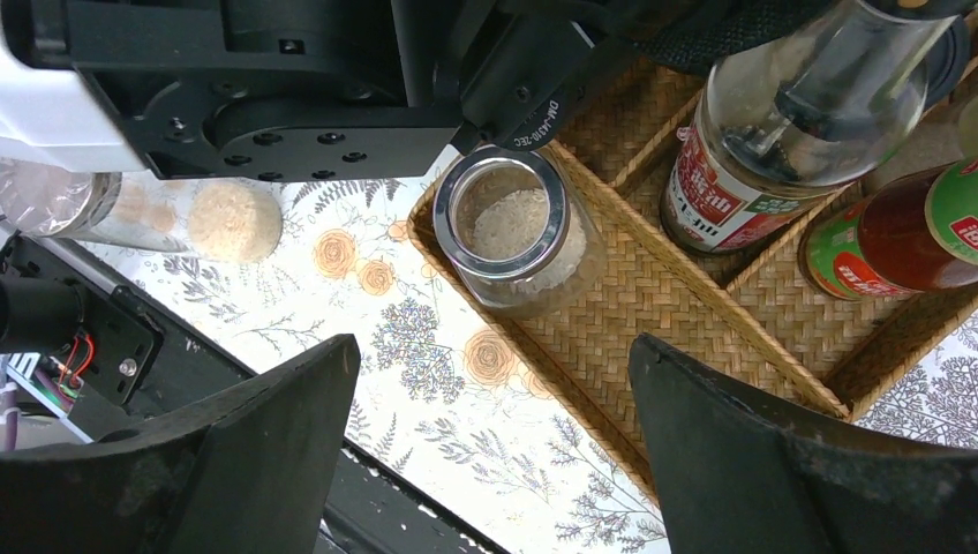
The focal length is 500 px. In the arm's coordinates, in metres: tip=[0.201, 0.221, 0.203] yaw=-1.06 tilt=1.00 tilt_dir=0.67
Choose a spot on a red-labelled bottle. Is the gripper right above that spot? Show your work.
Red-labelled bottle: at (894, 248)
Going straight down, the gripper lands at: (564, 340)
Gap right in the picture ≈ 0.150 m
Gap up in the picture ≈ 0.039 m
Picture right, in the arm's axes = (cos(yaw), sin(yaw)) = (cos(-1.06), sin(-1.06)) = (0.489, -0.872)
Picture up, in the arm's axes = (-sin(yaw), cos(yaw)) = (0.872, 0.489)
Move = gap right · picture right + gap up · picture up = 0.150 · (0.489, -0.872) + 0.039 · (0.872, 0.489) = (0.107, -0.112) m
New position = tip + move = (0.201, 0.221) + (0.107, -0.112) = (0.308, 0.109) m
Distance to move = √(0.107² + (-0.112)²) = 0.155 m
Lined up (within 0.02 m)? 0.155 ≥ 0.02, so no
